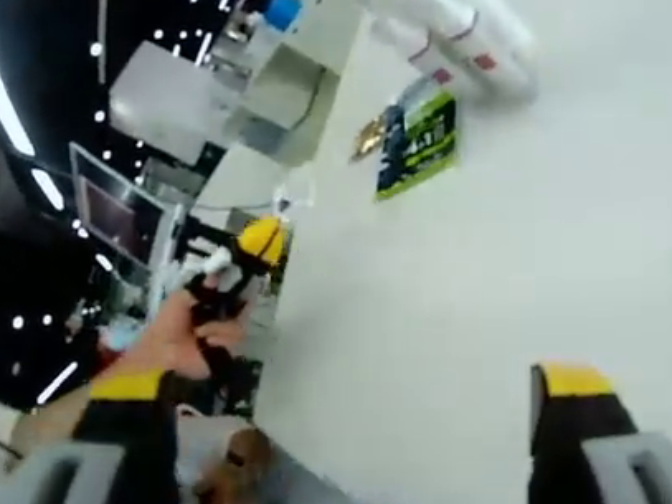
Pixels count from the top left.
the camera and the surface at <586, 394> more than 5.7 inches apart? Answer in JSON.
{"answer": false}

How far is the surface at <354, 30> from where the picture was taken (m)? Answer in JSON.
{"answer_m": 2.332}

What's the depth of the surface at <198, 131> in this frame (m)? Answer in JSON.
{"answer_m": 3.987}

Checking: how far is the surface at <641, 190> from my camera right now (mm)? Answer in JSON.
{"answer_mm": 135}

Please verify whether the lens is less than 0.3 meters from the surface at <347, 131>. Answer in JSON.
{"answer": false}

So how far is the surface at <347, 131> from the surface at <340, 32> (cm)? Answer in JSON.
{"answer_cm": 240.5}

